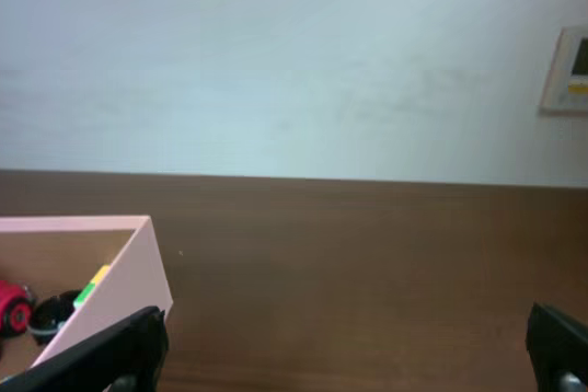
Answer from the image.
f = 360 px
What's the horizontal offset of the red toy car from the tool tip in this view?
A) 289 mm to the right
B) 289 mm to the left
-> B
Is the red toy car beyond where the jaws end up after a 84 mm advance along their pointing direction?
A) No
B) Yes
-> B
